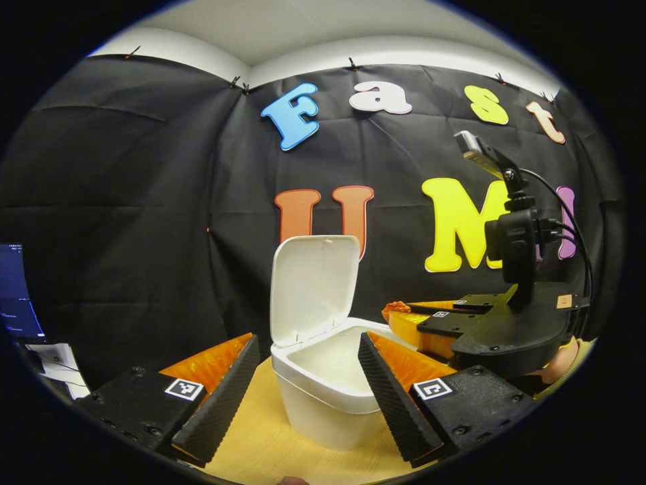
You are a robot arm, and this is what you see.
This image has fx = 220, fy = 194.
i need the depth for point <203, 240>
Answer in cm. 64.2 cm.
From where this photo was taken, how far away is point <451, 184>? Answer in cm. 50.9 cm.
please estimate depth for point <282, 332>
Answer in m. 0.271 m.
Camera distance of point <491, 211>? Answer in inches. 18.4 in.
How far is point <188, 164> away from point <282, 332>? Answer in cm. 66.2 cm.
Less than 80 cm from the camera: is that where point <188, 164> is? Yep.
